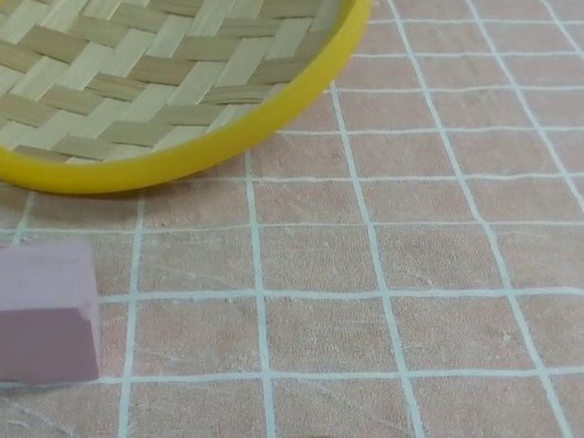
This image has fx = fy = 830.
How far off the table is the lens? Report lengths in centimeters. 21
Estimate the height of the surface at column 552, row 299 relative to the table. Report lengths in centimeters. 0
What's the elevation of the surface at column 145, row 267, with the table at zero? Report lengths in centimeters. 0
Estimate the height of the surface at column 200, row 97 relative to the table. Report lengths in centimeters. 2
